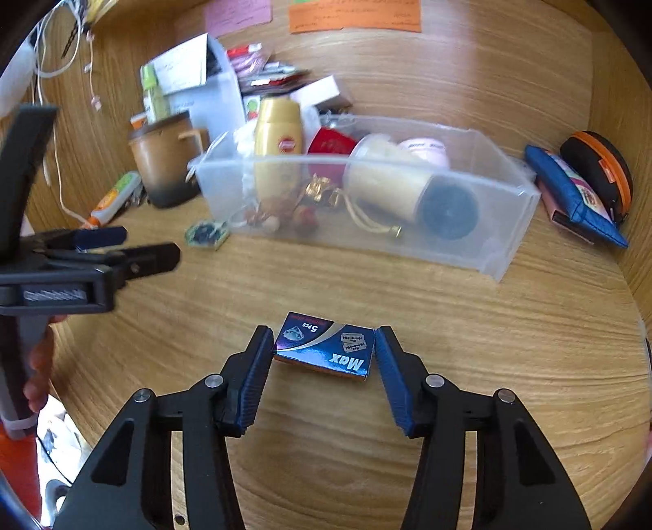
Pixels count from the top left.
Question: Estimate the camera's range to point (332, 368). Measure in millimeters.
Answer: 110

Question: Quick one: depth of point (351, 394)? Measure in millimeters.
Answer: 116

Question: Which of point (430, 93) and point (385, 347) is at the greater distance from the camera?
Answer: point (430, 93)

